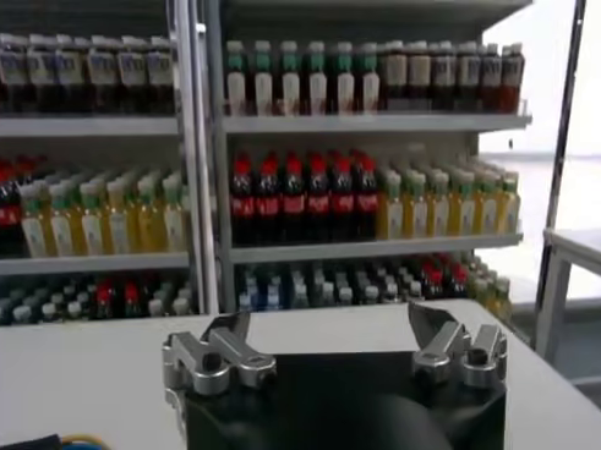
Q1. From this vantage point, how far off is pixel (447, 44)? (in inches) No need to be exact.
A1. 45 in

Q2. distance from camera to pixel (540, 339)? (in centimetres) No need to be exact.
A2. 110 cm

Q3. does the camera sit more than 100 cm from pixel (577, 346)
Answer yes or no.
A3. Yes

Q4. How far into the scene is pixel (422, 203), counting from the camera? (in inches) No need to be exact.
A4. 46 in

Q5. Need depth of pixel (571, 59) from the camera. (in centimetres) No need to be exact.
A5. 102 cm

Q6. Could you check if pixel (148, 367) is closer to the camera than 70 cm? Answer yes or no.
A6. Yes

